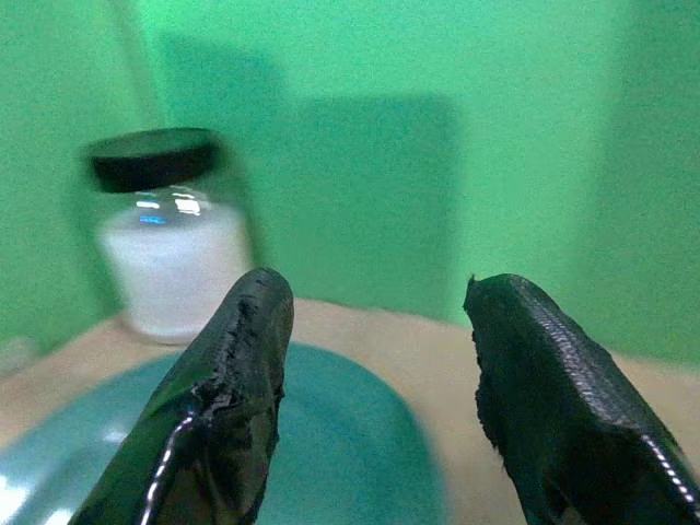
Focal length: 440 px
farther object (the spot at x=210, y=358 | the spot at x=240, y=237) - The spot at x=240, y=237.
the spot at x=532, y=420 camera range - 7.0 centimetres.
dist the spot at x=532, y=420 to the spot at x=210, y=358 - 5.1 centimetres.
the spot at x=155, y=28 distance from viewpoint - 37.3 centimetres.
